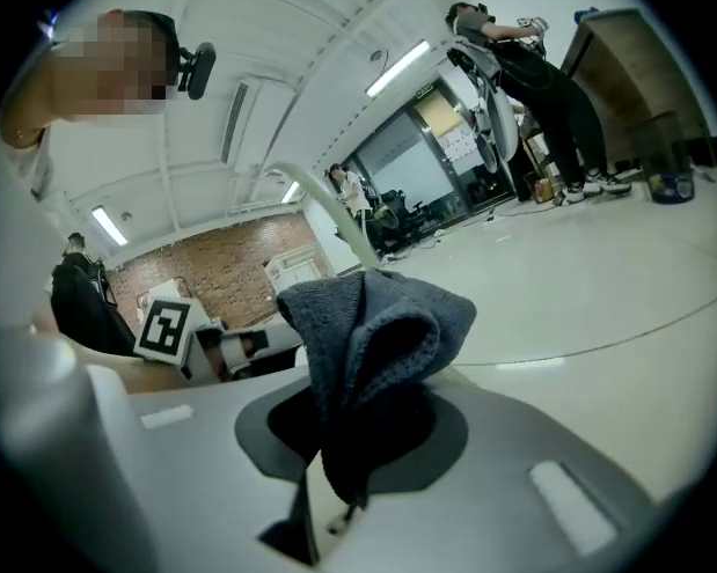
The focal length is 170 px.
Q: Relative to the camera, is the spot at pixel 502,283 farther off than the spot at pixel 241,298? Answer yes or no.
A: No
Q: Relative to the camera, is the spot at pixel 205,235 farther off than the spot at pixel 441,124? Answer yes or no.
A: Yes
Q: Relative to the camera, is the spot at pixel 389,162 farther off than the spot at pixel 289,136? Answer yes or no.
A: Yes
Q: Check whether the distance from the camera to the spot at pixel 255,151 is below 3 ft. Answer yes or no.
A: No
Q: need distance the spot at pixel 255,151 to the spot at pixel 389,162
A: About 8.5 ft
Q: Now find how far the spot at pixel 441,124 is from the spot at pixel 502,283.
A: About 11.6 ft
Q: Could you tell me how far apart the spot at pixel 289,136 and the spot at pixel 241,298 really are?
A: About 11.3 ft
